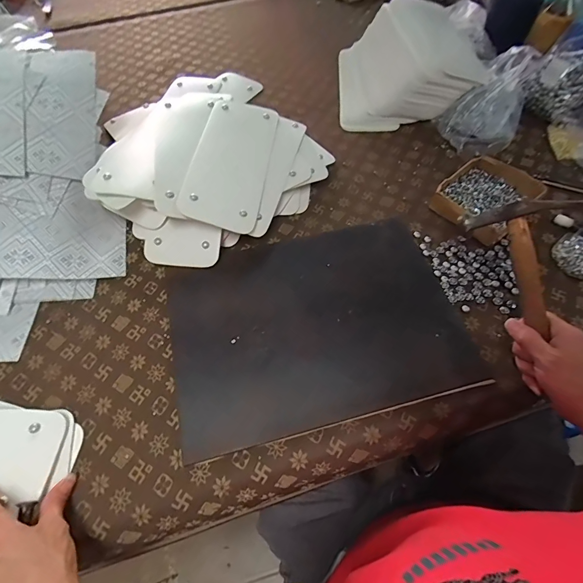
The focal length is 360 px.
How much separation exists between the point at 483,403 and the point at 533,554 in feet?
0.70

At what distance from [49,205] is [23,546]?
0.46 meters

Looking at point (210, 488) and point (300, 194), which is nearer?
point (210, 488)

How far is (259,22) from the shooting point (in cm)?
92.3

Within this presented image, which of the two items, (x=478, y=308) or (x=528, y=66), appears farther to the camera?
(x=528, y=66)

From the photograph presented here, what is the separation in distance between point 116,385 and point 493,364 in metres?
0.50

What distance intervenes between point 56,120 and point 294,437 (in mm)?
630

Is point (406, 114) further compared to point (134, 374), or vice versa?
point (406, 114)

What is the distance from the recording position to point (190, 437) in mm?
447

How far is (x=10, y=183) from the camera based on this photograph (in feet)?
1.80

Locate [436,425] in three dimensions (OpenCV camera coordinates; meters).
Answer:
(0.180, 0.168, 0.450)

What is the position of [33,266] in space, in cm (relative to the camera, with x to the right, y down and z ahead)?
(-38.5, -3.7, 53.9)

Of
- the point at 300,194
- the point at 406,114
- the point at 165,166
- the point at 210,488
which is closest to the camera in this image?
the point at 210,488

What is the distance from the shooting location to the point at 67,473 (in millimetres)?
426

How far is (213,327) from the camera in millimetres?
515

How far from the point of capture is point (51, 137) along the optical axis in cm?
59.1

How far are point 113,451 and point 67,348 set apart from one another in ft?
0.56

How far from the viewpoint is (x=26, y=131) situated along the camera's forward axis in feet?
1.89

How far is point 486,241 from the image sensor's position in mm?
572

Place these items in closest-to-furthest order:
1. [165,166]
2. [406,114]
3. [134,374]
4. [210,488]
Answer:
[210,488] < [134,374] < [165,166] < [406,114]

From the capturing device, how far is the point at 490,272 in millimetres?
543

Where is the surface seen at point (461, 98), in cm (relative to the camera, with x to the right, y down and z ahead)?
(33.3, -37.9, 70.7)

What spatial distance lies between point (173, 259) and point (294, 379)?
27.0 centimetres
